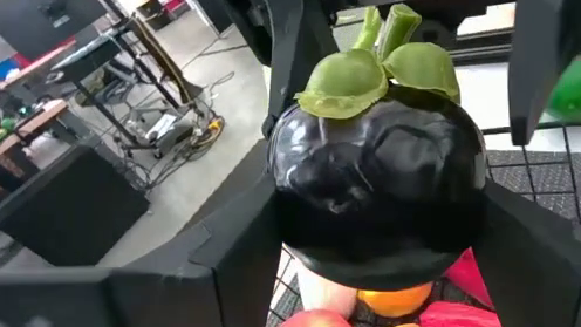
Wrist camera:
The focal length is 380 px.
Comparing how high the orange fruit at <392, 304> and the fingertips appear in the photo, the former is lower.
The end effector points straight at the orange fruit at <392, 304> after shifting 3.3 centimeters to the right and 19.3 centimeters down.
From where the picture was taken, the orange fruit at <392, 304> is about 31.5 centimeters away.
